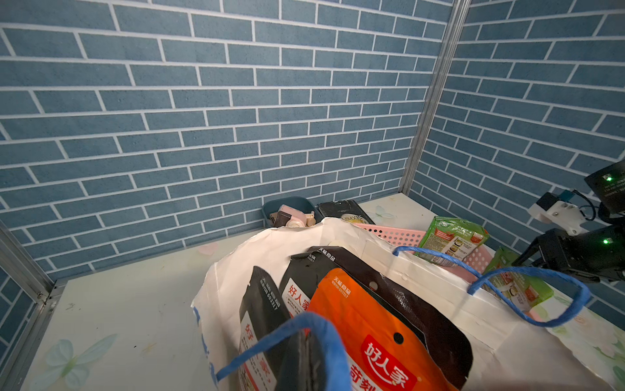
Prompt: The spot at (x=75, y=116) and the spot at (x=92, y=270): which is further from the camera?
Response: the spot at (x=92, y=270)

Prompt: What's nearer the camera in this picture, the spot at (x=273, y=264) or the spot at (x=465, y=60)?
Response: the spot at (x=273, y=264)

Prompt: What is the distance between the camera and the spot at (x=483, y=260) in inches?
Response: about 21.1 inches

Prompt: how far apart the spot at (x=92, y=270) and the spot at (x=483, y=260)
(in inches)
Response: about 38.1 inches

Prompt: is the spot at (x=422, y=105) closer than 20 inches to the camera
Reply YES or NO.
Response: NO

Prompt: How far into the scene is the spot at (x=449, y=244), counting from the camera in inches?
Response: about 22.8 inches

